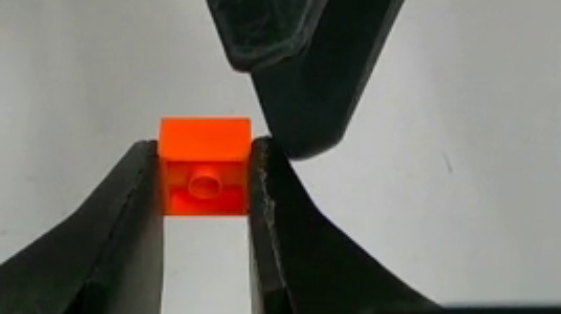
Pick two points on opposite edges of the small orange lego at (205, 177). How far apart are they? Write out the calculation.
Physical size ≈ 1.7 cm
Endpoints: (205, 118), (205, 214)
Size in pixels = 214 − 118 = 96 px
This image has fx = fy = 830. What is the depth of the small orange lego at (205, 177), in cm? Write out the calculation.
Distance = focal length × physical size / size in pixels = 830 × 1.7 / 96 = 14.7 cm
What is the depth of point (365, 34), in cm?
17.4
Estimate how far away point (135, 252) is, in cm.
9.9
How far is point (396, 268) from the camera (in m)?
0.385
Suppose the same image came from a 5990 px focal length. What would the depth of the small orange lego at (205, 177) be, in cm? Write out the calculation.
Distance = focal length × physical size / size in pixels = 5990 × 1.7 / 96 = 106.1 cm
